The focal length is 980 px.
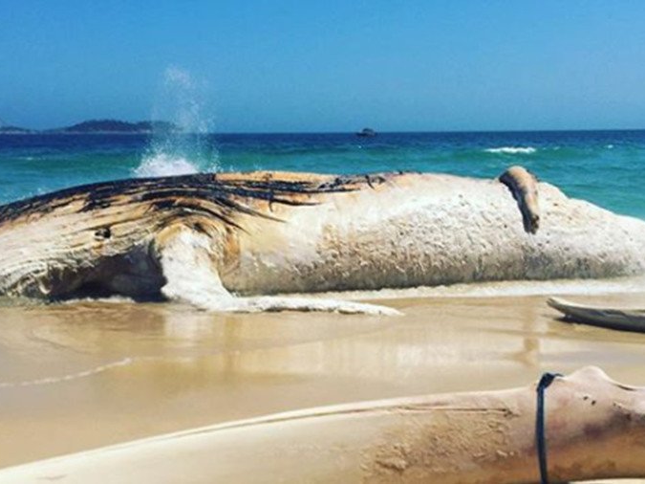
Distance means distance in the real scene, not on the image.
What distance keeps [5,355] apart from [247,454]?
282cm

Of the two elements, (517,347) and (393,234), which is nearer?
(517,347)

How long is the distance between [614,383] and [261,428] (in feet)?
3.10

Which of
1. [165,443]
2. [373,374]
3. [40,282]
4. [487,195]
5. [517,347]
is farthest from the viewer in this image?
[487,195]

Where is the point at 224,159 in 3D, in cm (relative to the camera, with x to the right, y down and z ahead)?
(-364, -306, 3643)

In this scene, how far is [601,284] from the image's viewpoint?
8084 millimetres

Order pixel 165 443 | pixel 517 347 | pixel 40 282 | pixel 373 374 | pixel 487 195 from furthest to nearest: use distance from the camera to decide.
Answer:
pixel 487 195 → pixel 40 282 → pixel 517 347 → pixel 373 374 → pixel 165 443

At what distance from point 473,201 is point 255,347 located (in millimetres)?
3656

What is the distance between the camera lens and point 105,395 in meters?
4.03

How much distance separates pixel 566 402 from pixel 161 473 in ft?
3.40

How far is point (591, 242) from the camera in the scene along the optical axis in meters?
8.37

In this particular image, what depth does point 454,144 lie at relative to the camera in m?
56.4

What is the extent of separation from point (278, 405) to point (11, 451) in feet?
3.41

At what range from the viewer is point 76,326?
5.81m

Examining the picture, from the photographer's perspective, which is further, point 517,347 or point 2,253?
point 2,253

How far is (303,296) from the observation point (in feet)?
24.3

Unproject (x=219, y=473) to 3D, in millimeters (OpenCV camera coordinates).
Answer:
(-253, 568, 2411)

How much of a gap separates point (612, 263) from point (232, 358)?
466cm

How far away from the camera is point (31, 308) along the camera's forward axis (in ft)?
21.5

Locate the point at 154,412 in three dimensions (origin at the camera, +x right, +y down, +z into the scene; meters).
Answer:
(-0.63, 0.64, 3.72)

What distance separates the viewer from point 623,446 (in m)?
2.48

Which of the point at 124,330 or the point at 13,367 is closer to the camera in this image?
the point at 13,367

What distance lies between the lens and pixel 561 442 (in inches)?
97.2
